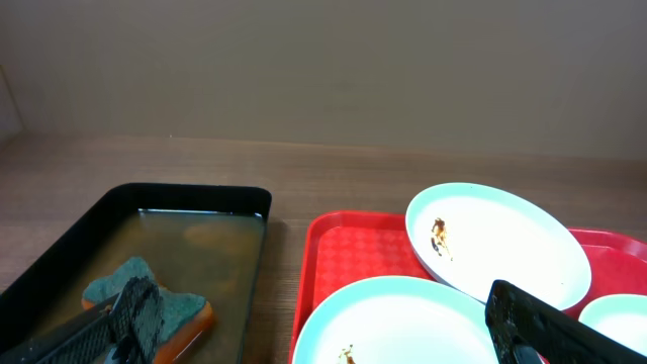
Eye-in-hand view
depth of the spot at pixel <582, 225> 0.427 m
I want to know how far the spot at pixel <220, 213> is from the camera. 0.399 m
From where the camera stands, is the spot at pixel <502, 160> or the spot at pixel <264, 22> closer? the spot at pixel <264, 22>
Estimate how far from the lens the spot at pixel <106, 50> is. 0.526 m
